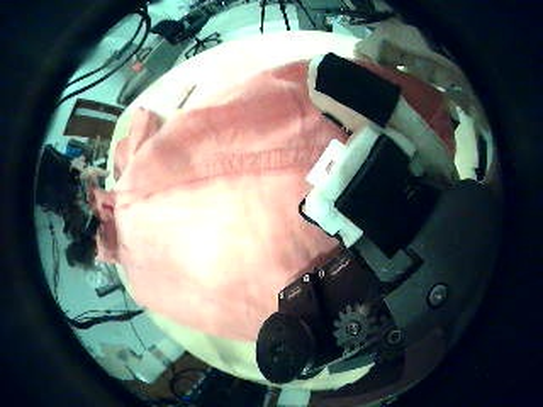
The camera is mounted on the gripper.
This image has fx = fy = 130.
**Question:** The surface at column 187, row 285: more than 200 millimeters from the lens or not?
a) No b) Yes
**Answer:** a) No

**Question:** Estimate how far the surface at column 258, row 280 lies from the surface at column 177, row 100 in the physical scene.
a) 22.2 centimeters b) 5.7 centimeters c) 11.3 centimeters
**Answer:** a) 22.2 centimeters

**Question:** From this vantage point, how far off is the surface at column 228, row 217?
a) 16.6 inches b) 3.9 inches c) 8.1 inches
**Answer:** b) 3.9 inches

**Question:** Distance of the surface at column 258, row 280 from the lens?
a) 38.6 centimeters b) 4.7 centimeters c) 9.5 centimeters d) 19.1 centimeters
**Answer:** c) 9.5 centimeters

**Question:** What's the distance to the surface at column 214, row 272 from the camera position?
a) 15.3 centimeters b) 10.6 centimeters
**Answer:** b) 10.6 centimeters

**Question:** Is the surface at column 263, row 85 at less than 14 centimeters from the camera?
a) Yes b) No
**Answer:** a) Yes

